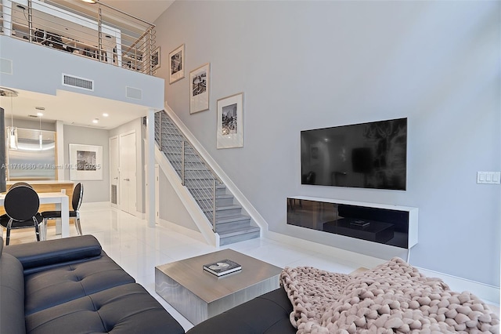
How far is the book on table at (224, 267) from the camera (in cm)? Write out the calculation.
Endpoints: (202, 266), (241, 268)
Actual size ≈ 34.2 cm
Size in pixels = √((241 − 202)² + (268 − 266)²) = 39 px
Focal length ≈ 260 px
Depth = focal length × actual size ÷ size in pixels = 260 × 34.2 ÷ 39 = 228.0 cm
